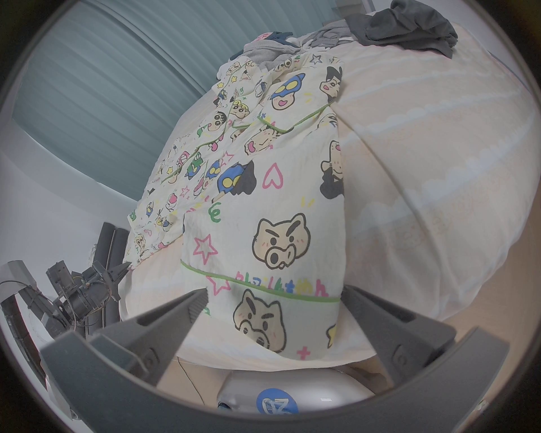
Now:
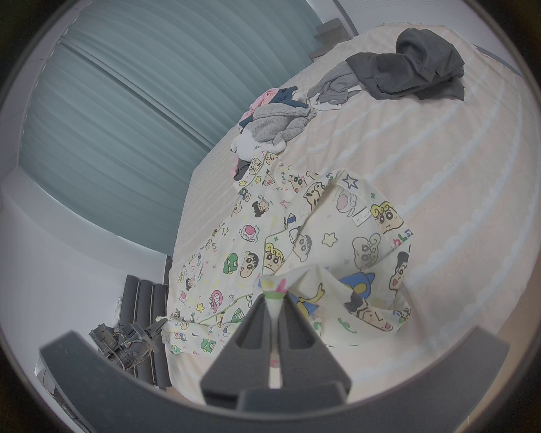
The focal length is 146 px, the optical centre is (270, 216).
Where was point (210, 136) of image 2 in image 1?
[205, 83]
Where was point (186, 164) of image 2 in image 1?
[175, 109]
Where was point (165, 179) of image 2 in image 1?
[152, 123]
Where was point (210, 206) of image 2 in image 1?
[187, 133]
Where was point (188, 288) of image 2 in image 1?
[148, 204]
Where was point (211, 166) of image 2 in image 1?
[199, 106]
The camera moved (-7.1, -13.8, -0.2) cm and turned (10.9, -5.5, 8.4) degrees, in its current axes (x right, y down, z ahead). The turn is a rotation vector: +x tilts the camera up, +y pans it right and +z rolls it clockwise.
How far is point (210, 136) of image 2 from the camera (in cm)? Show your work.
Same point in image 1: (205, 83)
Lens distortion: too large to triangulate
Depth by eye ≈ 116.5 cm
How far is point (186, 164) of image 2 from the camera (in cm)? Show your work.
Same point in image 1: (175, 109)
Lens distortion: too large to triangulate
Depth by eye ≈ 125.6 cm
